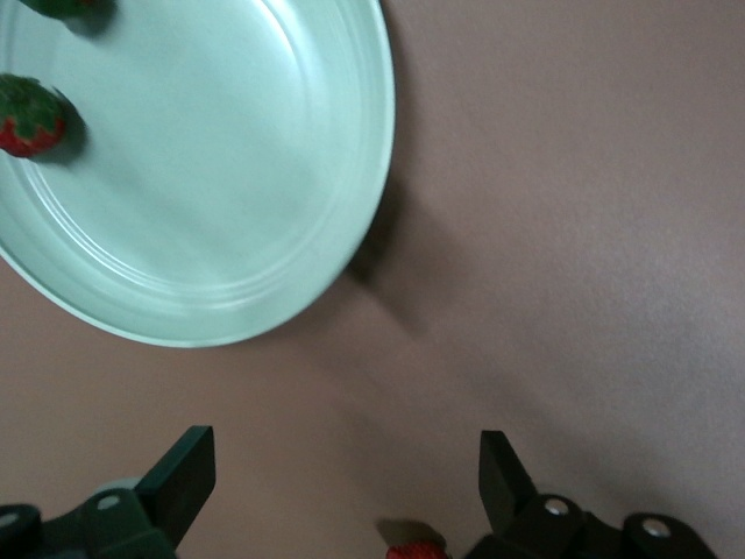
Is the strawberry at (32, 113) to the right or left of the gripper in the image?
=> left
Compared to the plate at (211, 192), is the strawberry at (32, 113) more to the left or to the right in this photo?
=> left
